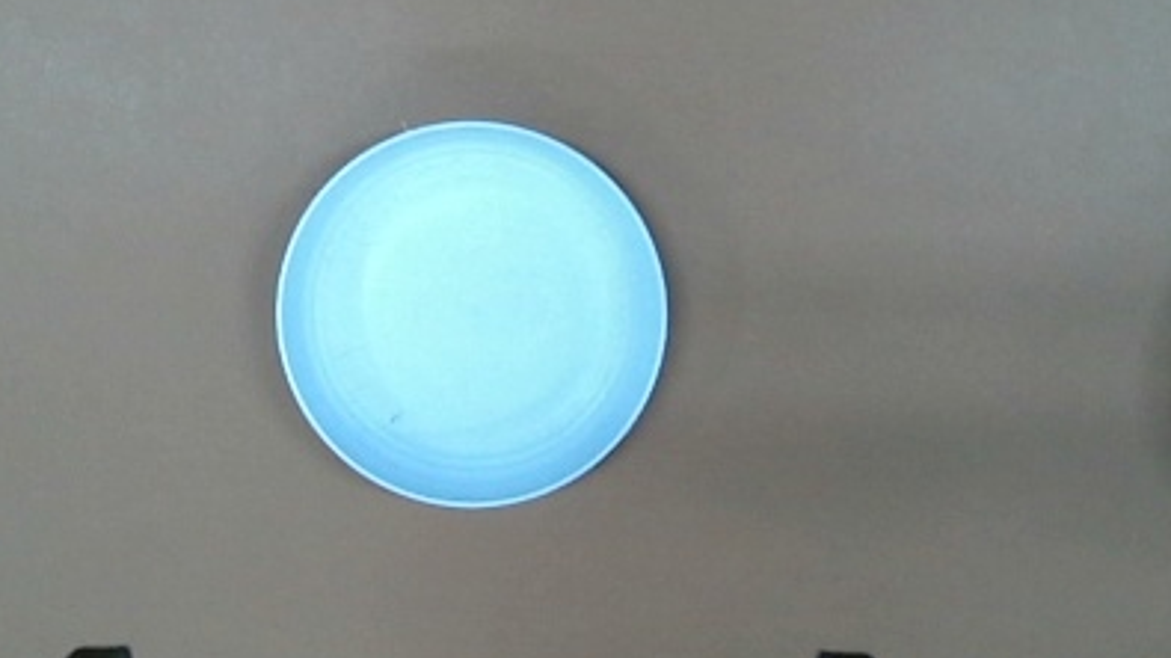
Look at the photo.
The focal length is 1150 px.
**Question:** What distance separates the blue plate from the camera? Use a full sentence.
**Answer:** The image puts the blue plate at a depth of 60.5 centimetres.

**Question:** the blue plate, width
Use a full sentence.
**Answer:** In reality, the blue plate is 20.0 centimetres wide.

